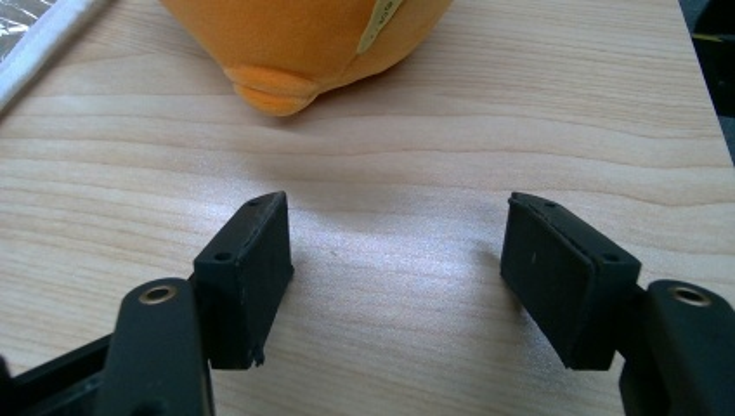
Going straight from the plush toy at (304, 42) to the point at (628, 177) covers 0.111m.
The camera is separated from the point at (110, 309) by 0.101m.
Along the camera's viewing axis, the point at (136, 399) is 0.044m out.
